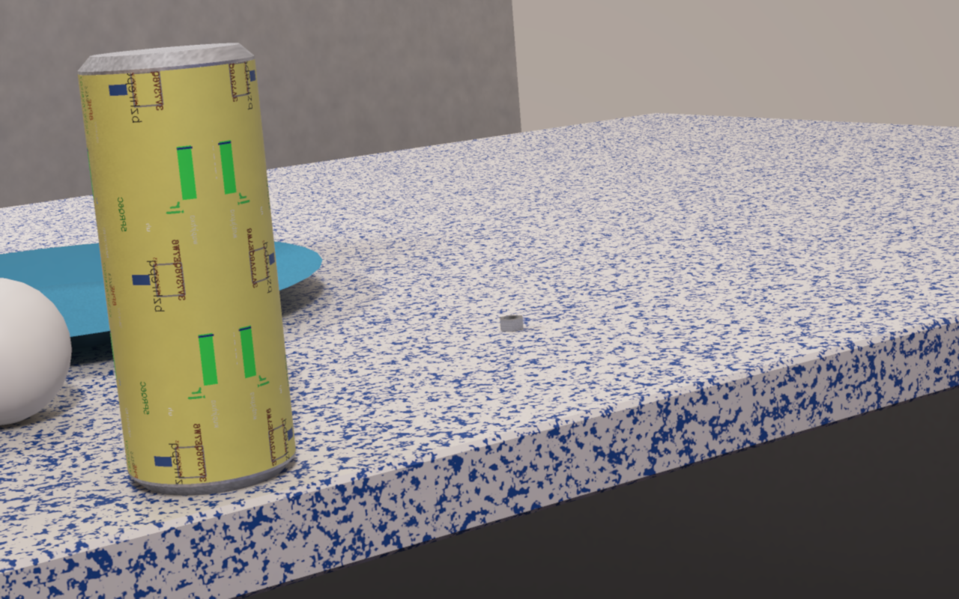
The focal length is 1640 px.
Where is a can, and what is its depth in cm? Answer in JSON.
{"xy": [189, 266], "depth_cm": 48.5}
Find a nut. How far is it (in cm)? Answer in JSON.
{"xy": [511, 323], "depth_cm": 69.1}
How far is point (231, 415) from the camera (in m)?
0.496
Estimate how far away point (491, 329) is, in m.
0.700
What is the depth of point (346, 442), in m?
0.547
